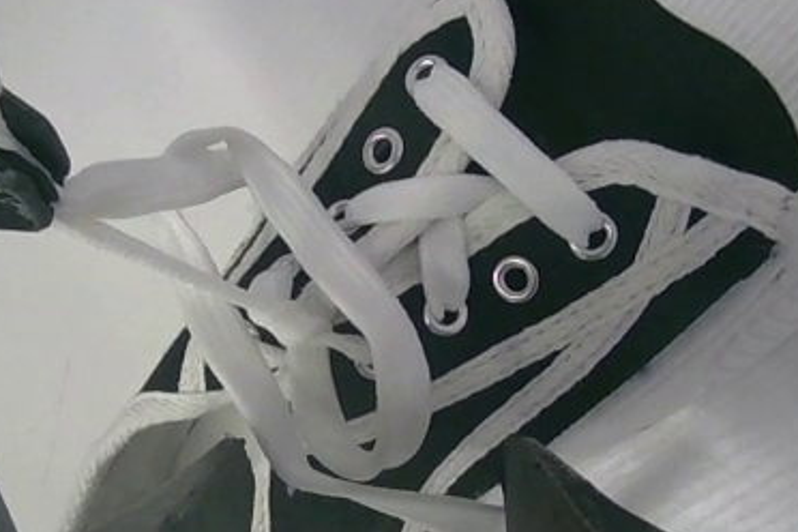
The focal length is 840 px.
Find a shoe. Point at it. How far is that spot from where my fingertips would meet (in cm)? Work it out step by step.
Where the fingertips would meet: at (376, 459), depth ≈ 14.9 cm
Shoe: at (670, 101), depth ≈ 13.8 cm
Ahead = object depth - fingertip depth = 13.8 - 14.9 = -1.1 cm
Right of the fingertips ≈ 4.9 cm
Down from the fingertips ≈ -6.0 cm
Straight-line distance = sqrt(ahead^2 + right^2 + down^2) = sqrt((-1.1)^2 + 4.9^2 + (-6.0)^2) = 7.8 cm
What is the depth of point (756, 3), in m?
0.129
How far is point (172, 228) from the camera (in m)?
0.146
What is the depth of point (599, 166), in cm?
14.2
